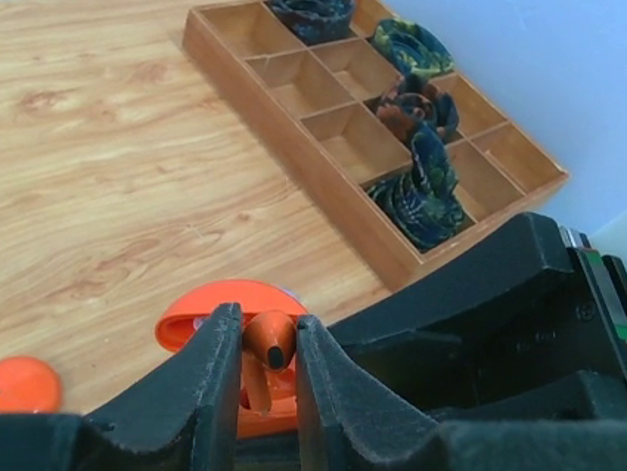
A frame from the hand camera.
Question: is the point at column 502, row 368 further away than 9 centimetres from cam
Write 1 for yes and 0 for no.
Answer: 1

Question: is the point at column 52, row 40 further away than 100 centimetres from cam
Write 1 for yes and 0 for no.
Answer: 0

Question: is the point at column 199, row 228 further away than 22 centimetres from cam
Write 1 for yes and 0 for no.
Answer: 1

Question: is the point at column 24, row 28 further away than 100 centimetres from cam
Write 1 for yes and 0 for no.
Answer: 0

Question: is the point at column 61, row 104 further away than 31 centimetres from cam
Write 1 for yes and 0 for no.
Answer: 1

